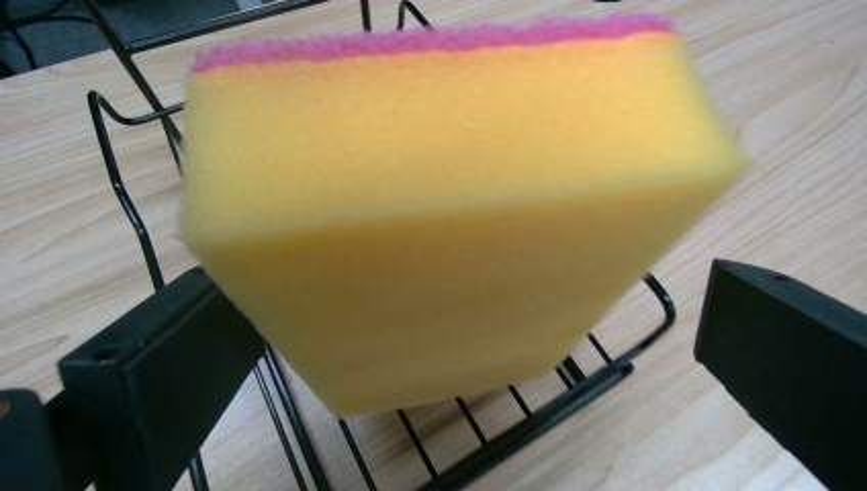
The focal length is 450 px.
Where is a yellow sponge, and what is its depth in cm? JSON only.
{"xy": [440, 215], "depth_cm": 5.2}
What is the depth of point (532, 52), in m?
0.060
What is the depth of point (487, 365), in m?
0.115
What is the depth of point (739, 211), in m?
0.226
